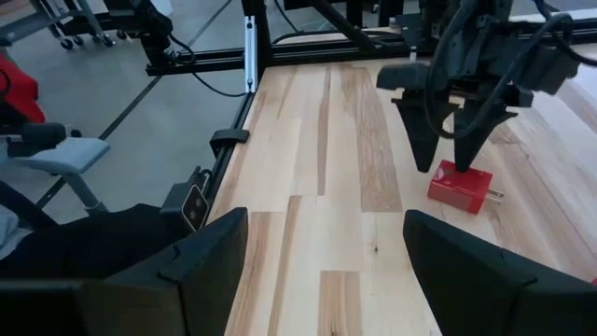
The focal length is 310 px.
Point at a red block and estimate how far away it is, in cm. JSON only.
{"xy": [459, 189], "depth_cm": 32.5}
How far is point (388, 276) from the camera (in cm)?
28.9
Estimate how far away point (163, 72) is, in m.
0.712
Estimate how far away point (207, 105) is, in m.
2.371
